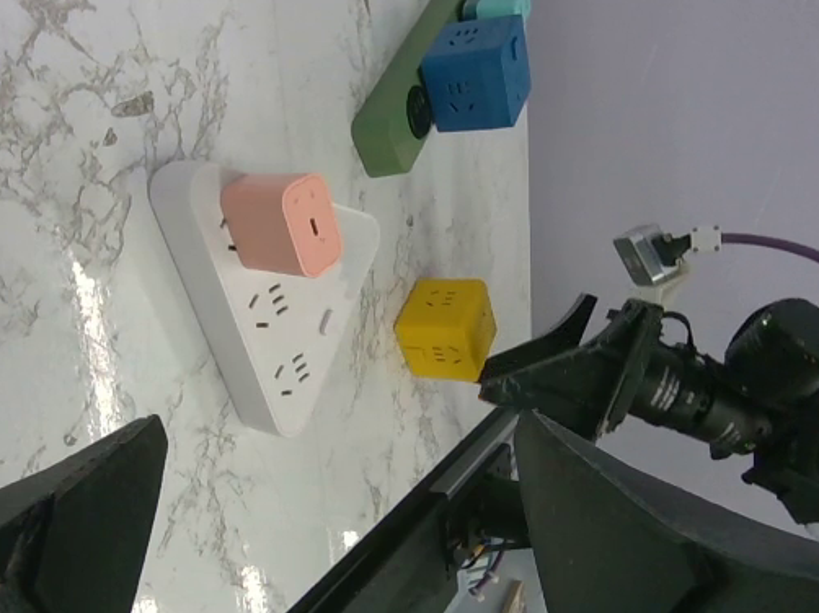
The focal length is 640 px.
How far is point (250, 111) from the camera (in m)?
0.349
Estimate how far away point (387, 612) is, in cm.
51.5
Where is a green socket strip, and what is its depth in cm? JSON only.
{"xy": [394, 118], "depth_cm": 43.3}
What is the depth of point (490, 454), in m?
0.701
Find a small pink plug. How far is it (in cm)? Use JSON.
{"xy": [281, 220], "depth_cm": 26.4}
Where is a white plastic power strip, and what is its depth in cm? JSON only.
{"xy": [274, 326], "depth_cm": 32.2}
